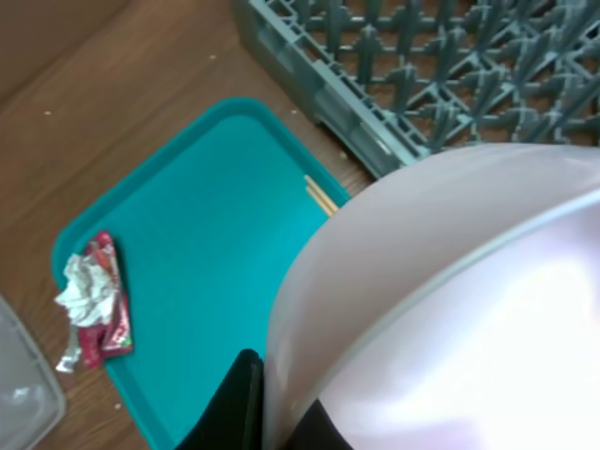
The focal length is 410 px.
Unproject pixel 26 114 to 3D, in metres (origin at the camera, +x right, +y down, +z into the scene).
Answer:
(-0.360, -0.146, 0.504)

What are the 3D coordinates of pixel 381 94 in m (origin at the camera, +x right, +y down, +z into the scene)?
(0.086, -0.138, 0.438)

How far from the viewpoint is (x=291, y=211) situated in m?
0.427

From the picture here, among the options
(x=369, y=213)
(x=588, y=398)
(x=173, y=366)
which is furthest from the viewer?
(x=173, y=366)

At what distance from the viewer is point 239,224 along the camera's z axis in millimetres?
430

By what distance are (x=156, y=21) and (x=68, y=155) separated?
0.207 metres

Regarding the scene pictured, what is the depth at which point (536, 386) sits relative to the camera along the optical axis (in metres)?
0.125

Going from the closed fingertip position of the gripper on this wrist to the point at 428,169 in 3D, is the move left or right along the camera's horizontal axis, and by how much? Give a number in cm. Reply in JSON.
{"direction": "right", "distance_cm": 3.7}

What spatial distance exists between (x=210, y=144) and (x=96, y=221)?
15.9 centimetres

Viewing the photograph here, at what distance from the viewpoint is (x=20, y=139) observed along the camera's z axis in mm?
495

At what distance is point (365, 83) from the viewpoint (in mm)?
440

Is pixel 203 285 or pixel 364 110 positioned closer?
pixel 364 110

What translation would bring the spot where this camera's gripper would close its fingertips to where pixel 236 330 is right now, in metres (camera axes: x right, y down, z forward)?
(-0.055, 0.072, 0.310)

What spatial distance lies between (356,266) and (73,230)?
1.477 feet

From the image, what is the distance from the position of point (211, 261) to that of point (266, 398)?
0.361 m

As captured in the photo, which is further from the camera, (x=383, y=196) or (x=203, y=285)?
(x=203, y=285)

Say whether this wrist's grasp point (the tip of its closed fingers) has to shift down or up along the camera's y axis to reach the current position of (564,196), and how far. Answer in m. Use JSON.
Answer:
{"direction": "up", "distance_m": 0.038}

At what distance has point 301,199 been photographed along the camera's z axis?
0.429 metres

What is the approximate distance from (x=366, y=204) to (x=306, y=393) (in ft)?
0.147

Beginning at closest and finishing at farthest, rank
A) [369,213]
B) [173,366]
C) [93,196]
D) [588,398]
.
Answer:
[369,213], [588,398], [173,366], [93,196]

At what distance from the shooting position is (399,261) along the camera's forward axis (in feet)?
0.229

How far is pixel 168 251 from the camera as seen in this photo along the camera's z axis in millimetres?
432

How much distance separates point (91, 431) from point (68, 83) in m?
0.424

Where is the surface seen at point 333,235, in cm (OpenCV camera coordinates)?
(0.7, 0.2, 9.5)

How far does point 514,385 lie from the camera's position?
0.126m

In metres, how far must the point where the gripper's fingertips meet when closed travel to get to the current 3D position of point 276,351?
0.016

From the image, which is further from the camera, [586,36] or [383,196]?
[586,36]
